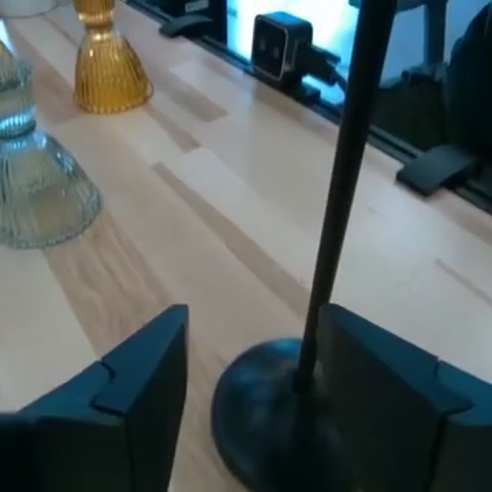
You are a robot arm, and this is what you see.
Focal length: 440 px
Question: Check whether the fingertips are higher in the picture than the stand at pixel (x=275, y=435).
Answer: Yes.

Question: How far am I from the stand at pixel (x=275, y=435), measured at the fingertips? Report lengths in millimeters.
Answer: Measured from the fingertips, the stand at pixel (x=275, y=435) is 82mm away.

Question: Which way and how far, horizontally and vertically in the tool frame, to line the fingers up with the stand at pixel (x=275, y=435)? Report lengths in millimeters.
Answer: To line the gripper up with the stand at pixel (x=275, y=435) in its own frame, it should move 13mm right and 71mm down.

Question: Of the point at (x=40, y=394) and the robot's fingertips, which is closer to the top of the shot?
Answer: The robot's fingertips are nearer the top of the shot than the point at (x=40, y=394).

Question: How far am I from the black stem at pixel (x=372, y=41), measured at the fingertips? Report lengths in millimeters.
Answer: Measured from the fingertips, the black stem at pixel (x=372, y=41) is 67mm away.

